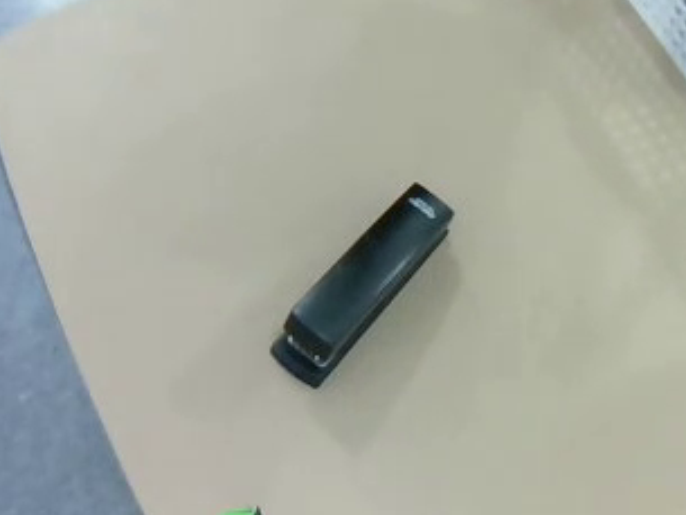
How long does the stapler at [365, 286] measure from end to end in centimetres? Roughly is fine. Digits only.
12

How far should the jaws open to grab the stapler at [365, 286] in centimetres? Roughly is fine. Digits only.
3

From this vantage point, how far off is the worktop at [597, 475] in centimetres? Roughly is fine. Digits only.
44

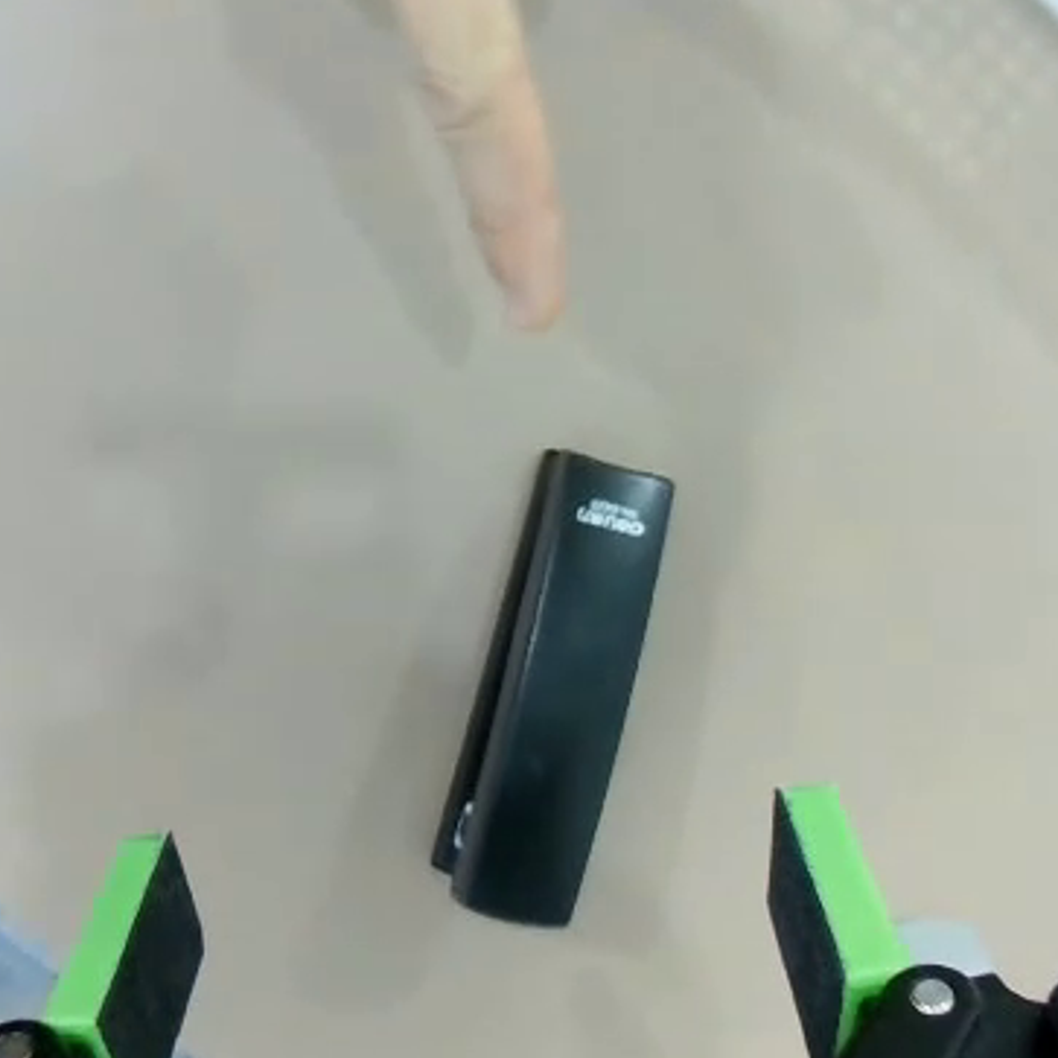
How long does the black stapler at [555, 683] measure from end to end in centimetres? Roughly is fine. Digits only.
11

From this vantage point, how far off is the black stapler at [555, 683] in centimetres? Roughly is fine. Digits only.
24

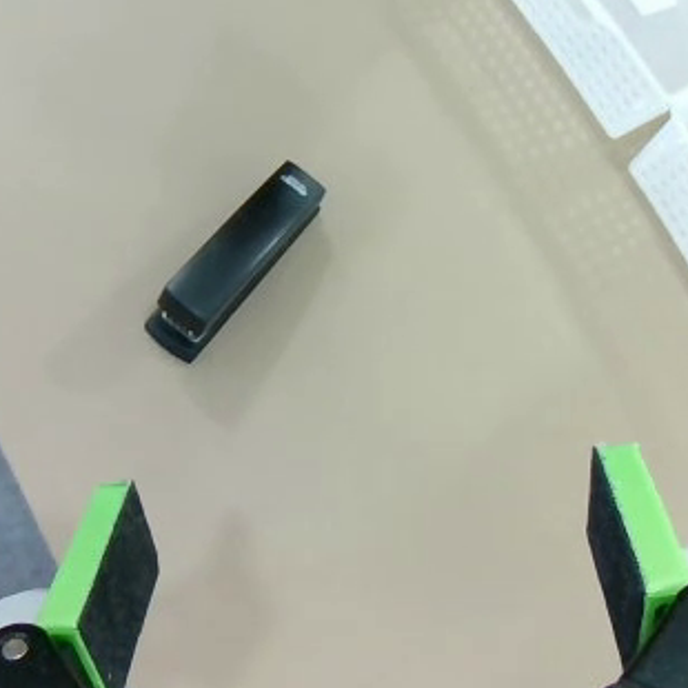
From this vantage point, how far off is the stapler at [236, 260] in centimetres? Roughly is fine. Digits only.
39

